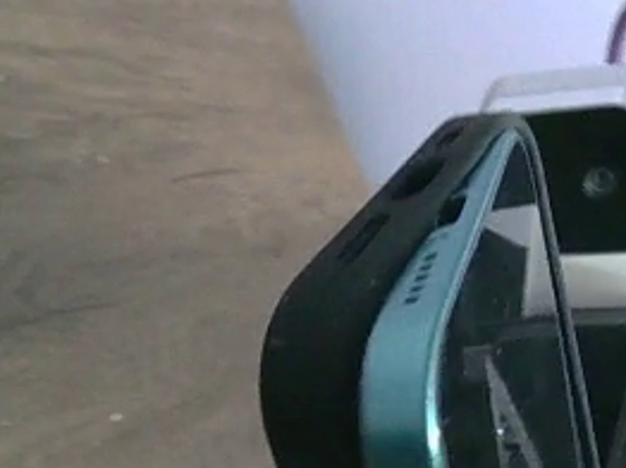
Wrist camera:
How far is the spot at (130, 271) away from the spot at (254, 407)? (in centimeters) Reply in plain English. They're about 10.3 cm apart.
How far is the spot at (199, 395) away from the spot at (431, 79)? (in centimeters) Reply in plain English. They're about 38.3 cm apart.
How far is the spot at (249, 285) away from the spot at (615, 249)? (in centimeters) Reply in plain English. They're about 35.1 cm apart.
